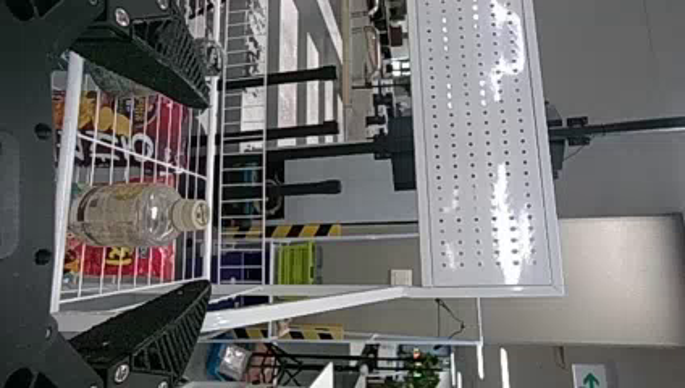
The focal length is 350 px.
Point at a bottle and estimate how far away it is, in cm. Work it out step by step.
Location: (133, 215)
Opposite edges: (70, 215), (209, 215)
Span in pixels = 209 - 70 = 139 px
Actual span ≈ 12.9 cm
Distance = focal length · actual span / span in pixels = 350 · 12.9 / 139 = 32.5 cm
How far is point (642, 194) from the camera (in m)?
2.25
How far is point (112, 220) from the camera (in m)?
0.32
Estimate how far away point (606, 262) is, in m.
1.89
